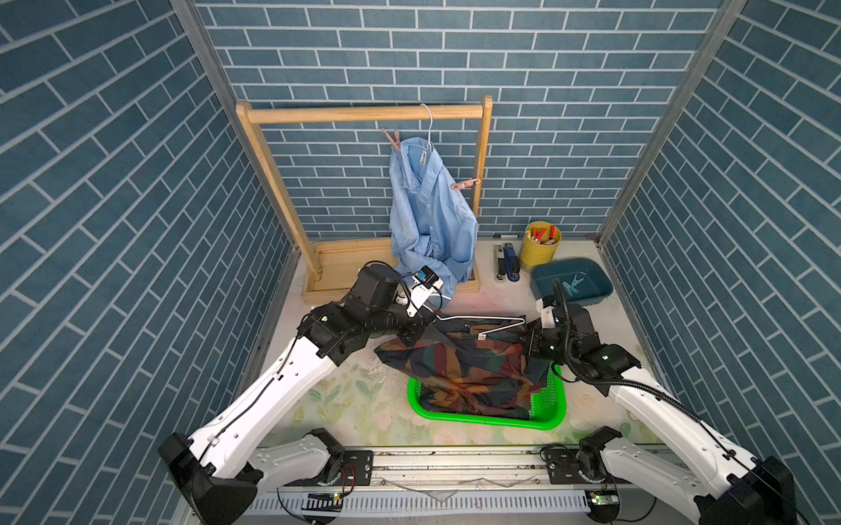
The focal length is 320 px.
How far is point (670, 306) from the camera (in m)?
0.913
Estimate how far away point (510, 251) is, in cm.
114.6
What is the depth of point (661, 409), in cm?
48.5
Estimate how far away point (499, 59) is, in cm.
79.9
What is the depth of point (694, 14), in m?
0.736
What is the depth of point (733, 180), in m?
0.726
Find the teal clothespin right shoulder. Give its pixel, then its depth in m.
(570, 288), 1.077 m
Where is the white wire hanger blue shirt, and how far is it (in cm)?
(430, 147), 77.8 cm
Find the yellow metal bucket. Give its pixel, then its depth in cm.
(540, 239), 109.2 cm
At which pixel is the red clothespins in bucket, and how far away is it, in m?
(534, 233), 1.070 m
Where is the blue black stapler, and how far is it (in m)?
(512, 261), 1.109 m
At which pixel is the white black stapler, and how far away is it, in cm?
(502, 267), 107.5 cm
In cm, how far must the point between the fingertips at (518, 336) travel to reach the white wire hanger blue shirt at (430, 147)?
51.7
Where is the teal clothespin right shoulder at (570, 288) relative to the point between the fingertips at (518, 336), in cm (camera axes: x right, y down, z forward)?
24.0, -10.3, 25.8
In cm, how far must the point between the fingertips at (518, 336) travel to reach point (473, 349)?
13.4
